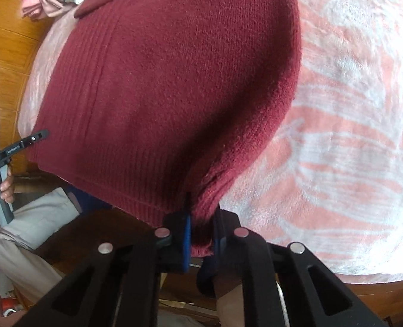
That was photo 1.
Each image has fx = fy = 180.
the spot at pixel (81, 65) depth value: 234 mm
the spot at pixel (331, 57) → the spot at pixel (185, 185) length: 163 mm
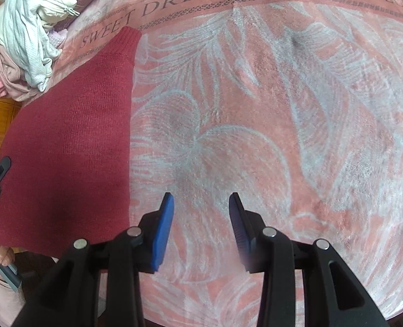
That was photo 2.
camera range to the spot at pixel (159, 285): 207 mm
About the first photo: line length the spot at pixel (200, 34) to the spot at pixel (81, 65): 234 mm
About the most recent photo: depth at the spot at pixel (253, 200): 168 mm
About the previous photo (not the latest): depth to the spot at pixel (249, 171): 132 mm
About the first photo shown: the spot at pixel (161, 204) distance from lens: 155 mm
